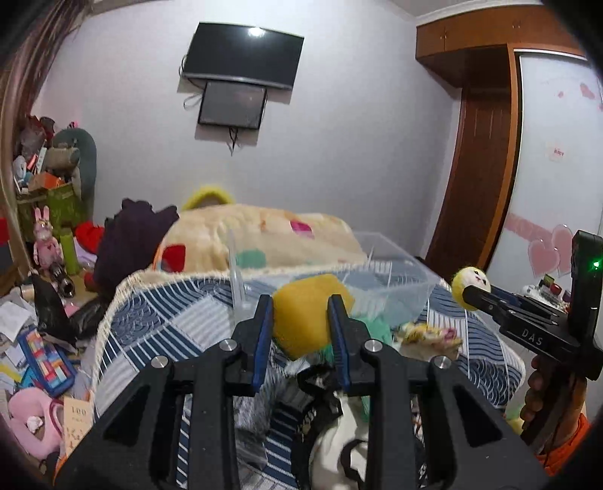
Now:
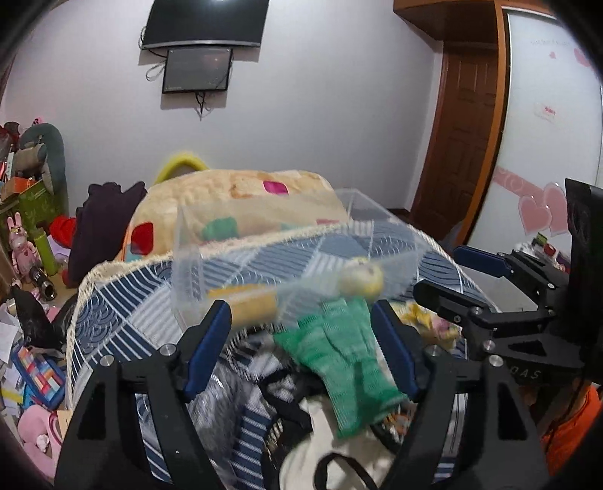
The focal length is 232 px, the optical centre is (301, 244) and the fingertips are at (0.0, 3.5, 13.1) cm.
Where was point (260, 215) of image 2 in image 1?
[287, 251]
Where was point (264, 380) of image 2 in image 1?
[302, 375]
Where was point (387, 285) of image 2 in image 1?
[402, 314]
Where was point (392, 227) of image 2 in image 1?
[409, 267]
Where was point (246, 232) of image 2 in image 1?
[275, 265]
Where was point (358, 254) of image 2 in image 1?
[377, 289]
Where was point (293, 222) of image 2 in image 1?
[316, 260]
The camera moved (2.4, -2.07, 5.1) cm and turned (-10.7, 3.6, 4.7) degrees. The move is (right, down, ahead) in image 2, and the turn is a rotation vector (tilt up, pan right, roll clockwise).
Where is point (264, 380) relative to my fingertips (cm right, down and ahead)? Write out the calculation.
In image 1: (302, 375)
Lens distortion: noticeable, but triangulation still works here
Without the rotation = (302, 375) rotated by (10.7, -3.6, -4.7) degrees = (296, 323)
Parallax in y = 323 − 380 = -57 px
Pixels from centre = 323 − 244 = 79 px
Depth = (focal length × move down − pixels from centre × move ahead) ÷ parallax = (232 × (-2.07) − 79 × 5.1) ÷ (-57) = (-480.24 − 402.9) ÷ (-57) = -883.14 ÷ (-57) = 15.5 cm
Right of the camera ≈ -2.9 cm
Down from the camera ≈ 10.5 cm
Offset = (right, down, depth) − fingertips = (-2.9, 10.5, 15.5) − (0.0, 3.5, 13.1) = (-2.9, 7.0, 2.4) cm
Would closing now pinch that exact spot? no
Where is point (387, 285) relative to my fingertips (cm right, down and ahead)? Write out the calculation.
In image 1: (402, 314)
Lens distortion: too large to triangulate
Depth by eye ≈ 23.6 cm
Right of the camera ≈ 9.3 cm
Down from the camera ≈ 4.5 cm
Offset = (right, down, depth) − fingertips = (9.3, 4.5, 23.6) − (0.0, 3.5, 13.1) = (9.3, 1.0, 10.5) cm
Would closing now pinch that exact spot? no
